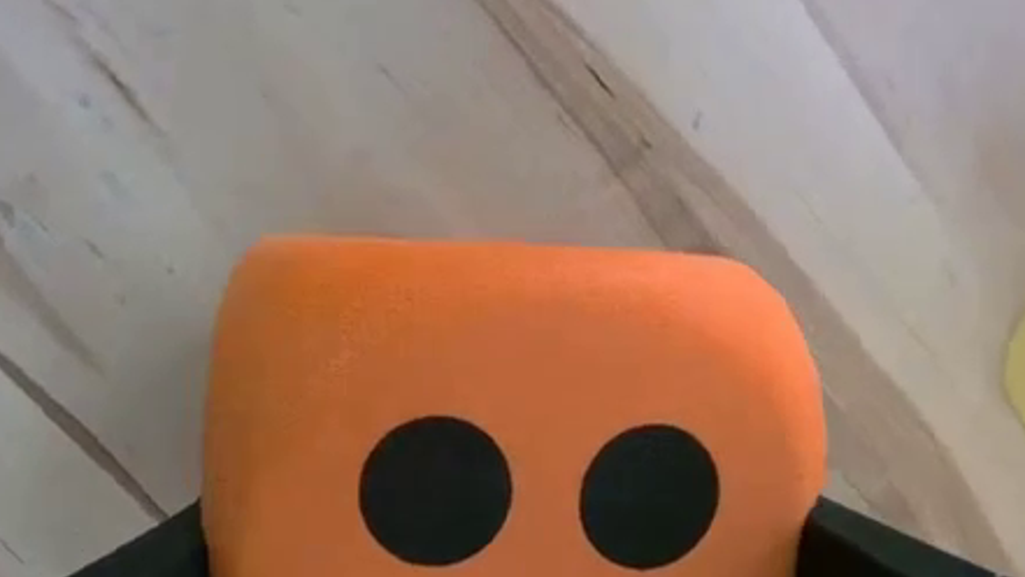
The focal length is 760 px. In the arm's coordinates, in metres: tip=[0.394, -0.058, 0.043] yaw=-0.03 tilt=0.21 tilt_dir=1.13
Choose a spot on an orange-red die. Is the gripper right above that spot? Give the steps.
Orange-red die: at (514, 424)
Where the gripper would land: (520, 530)
Offset right in the picture: about -0.005 m
Offset up in the picture: about 0.020 m
Picture right, in the arm's axes = (cos(yaw), sin(yaw)) = (cos(-0.03), sin(-0.03)) = (1.000, -0.030)
Picture up, in the arm's axes = (-sin(yaw), cos(yaw)) = (0.030, 1.000)
Move = offset right * picture right + offset up * picture up = -0.005 * (1.000, -0.030) + 0.020 * (0.030, 1.000) = (-0.004, 0.020) m
Goal = tip + move = (0.394, -0.058) + (-0.004, 0.020) = (0.390, -0.038) m
Length of the move = sqrt((-0.004)^2 + 0.020^2) = 0.02040 m
Lined up (within 0.02 m)? 0.02040 >= 0.02, so no
